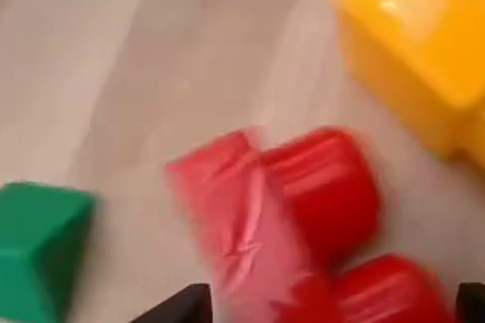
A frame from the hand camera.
Question: From the camera's view, which side of the small green block at <12, 245> should I push, right or left, to slide it away from the large yellow block at <462, 29>?
Answer: right

Question: From the camera's view, which side of the small green block at <12, 245> faces away from the large yellow block at <462, 29>, left or right, so a sideways reach there won't hit the large yellow block at <462, 29>?
Answer: left

